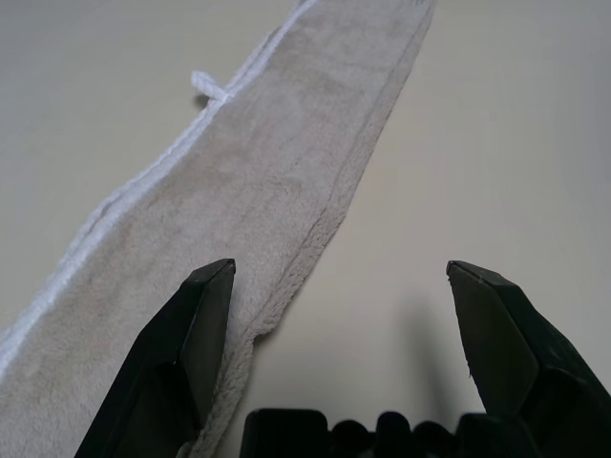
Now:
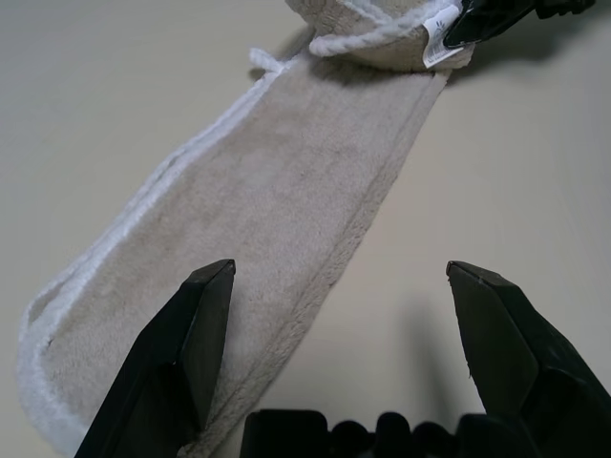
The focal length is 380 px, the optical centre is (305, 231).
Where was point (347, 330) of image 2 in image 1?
[292, 384]
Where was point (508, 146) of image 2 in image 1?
[462, 169]
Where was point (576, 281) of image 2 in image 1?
hidden
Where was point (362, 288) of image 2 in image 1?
[309, 336]
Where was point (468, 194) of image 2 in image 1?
[420, 224]
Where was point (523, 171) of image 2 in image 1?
[477, 196]
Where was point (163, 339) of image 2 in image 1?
on the gripper
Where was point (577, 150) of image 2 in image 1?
[531, 170]
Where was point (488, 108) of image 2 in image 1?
[443, 126]
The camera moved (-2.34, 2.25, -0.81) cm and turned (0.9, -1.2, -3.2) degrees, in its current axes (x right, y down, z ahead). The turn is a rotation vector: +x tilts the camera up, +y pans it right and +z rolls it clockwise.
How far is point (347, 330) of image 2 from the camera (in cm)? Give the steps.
Same point in image 1: (292, 384)
Lens distortion: small
With the camera's turn undone = (292, 384) rotated by (-0.9, 1.2, 3.2) degrees = (291, 390)
Parallax in y = 390 - 330 = 60 px
Pixels from centre = 390 - 231 = 159 px
Depth = (focal length × move down - pixels from centre × move ahead) / parallax = (380 × 2.25 - 159 × (-0.81)) / 60 = (855 - (-128.79)) / 60 = 983.79 / 60 = 16.4 cm
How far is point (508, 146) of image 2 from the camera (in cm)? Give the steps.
Same point in image 1: (462, 169)
Lens distortion: small
With the camera's turn undone = (462, 169) rotated by (-0.9, 1.2, 3.2) degrees = (474, 184)
Parallax in y = 184 - 146 = 38 px
Pixels from centre = 184 - 231 = -47 px
Depth = (focal length × move down - pixels from centre × move ahead) / parallax = (380 × 2.25 - (-47) × (-0.81)) / 38 = (855 - 38.07) / 38 = 816.93 / 38 = 21.5 cm
